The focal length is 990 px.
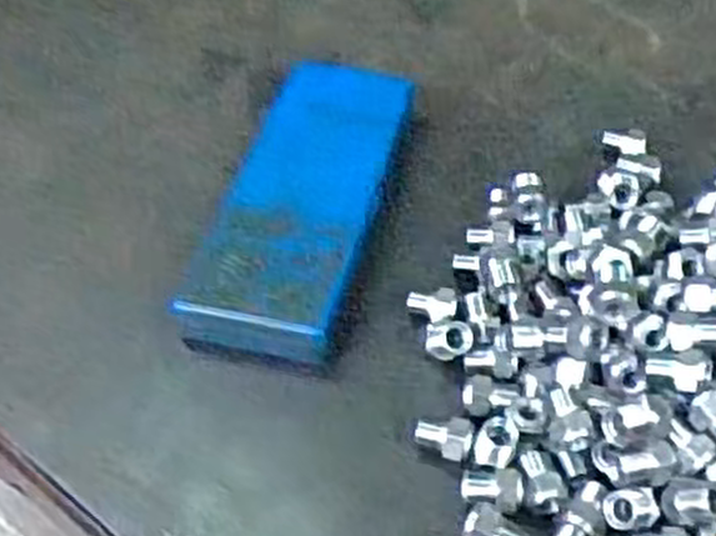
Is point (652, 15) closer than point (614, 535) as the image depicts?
No

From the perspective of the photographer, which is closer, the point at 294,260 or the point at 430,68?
the point at 294,260

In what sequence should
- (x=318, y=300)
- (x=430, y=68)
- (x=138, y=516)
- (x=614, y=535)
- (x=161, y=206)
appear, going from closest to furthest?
(x=614, y=535) < (x=138, y=516) < (x=318, y=300) < (x=161, y=206) < (x=430, y=68)

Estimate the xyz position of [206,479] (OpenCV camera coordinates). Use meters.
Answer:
(-0.078, 0.109, 0.508)

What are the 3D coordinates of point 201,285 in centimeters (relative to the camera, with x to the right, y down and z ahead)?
(-9.0, 1.0, 57.2)

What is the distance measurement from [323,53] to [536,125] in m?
0.183

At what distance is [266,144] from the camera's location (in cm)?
65.7

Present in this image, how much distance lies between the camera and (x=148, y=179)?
0.653 m

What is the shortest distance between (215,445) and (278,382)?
47 mm

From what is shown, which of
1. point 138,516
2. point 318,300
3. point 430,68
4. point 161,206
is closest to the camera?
point 138,516

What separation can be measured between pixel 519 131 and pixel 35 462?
1.275ft

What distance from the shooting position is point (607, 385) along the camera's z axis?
49.9cm

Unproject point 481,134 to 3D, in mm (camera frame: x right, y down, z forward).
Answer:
(87, -93, 693)

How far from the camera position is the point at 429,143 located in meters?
0.677

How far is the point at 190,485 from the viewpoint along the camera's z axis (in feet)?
1.669

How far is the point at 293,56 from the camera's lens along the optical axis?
771mm

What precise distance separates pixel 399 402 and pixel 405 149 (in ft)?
0.661

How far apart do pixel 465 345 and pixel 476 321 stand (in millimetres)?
18

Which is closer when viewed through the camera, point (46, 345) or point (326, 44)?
point (46, 345)

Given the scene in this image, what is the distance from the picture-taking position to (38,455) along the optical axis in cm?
53.3

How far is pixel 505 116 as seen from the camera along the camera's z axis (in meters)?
0.709

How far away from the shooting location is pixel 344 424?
522 mm

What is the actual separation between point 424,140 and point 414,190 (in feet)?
0.174
